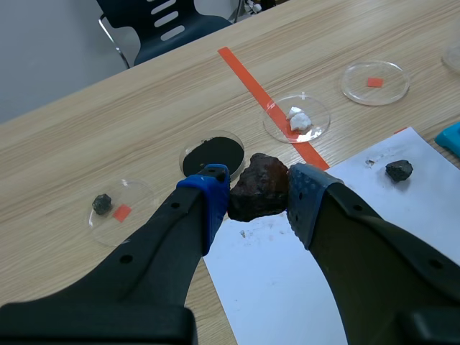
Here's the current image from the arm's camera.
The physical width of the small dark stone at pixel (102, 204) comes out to 0.9 in.
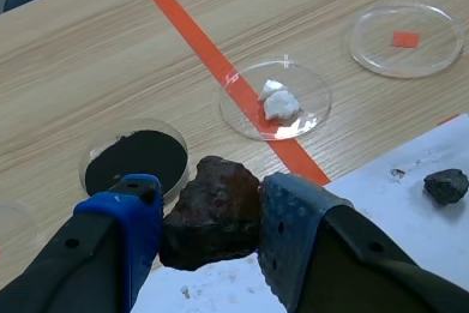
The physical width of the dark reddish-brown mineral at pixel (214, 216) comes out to 1.0 in.
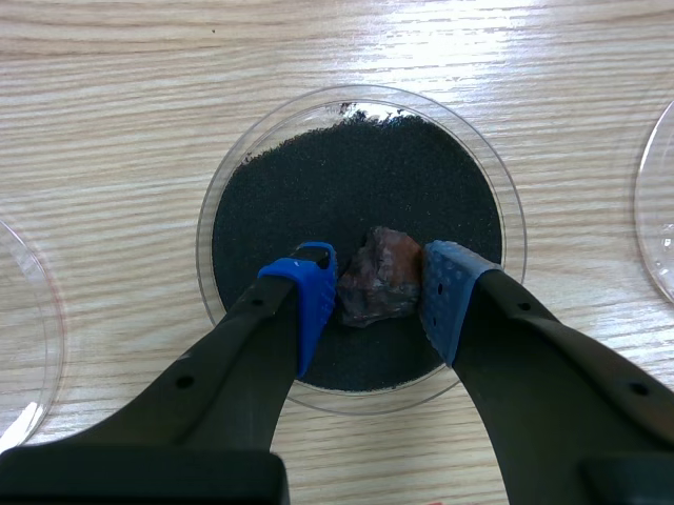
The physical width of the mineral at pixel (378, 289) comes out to 1.1 in.
